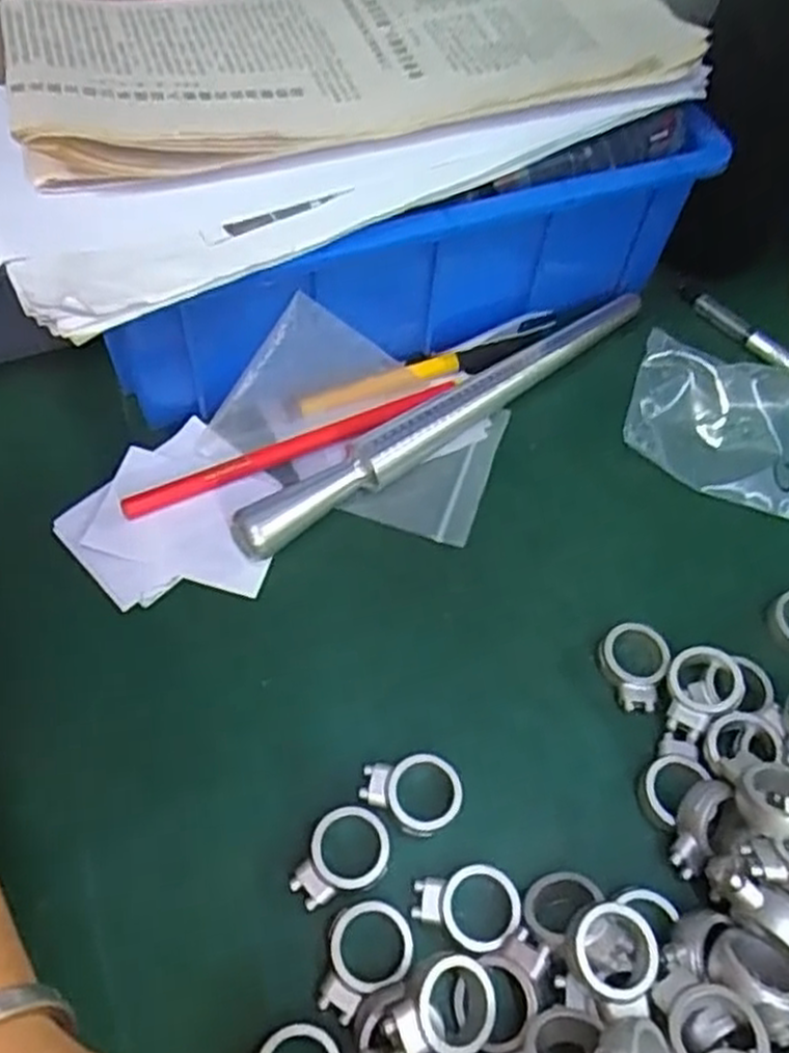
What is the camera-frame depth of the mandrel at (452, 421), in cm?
36.3
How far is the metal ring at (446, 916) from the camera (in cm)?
25.6
